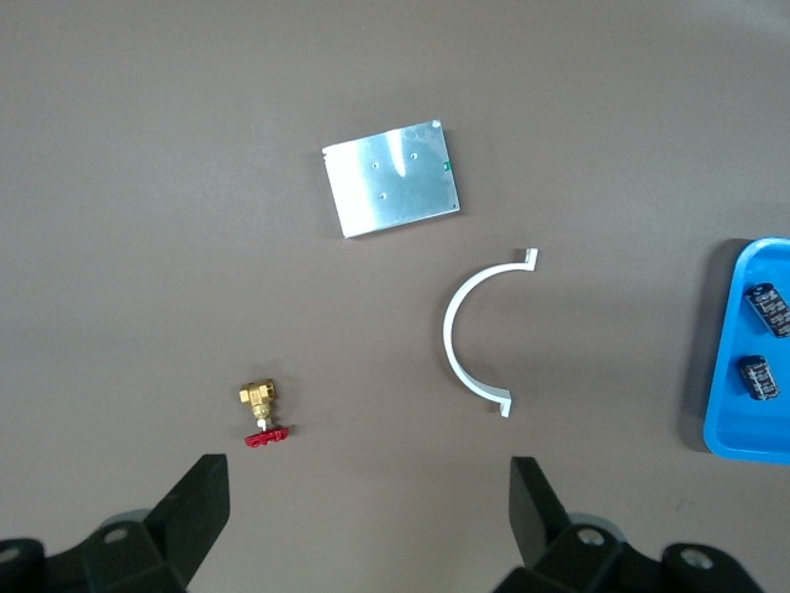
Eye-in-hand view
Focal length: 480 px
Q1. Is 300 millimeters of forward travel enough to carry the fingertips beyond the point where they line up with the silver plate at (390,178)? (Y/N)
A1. N

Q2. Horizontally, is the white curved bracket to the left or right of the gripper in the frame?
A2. right

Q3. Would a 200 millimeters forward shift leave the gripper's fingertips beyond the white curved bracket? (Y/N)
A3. N

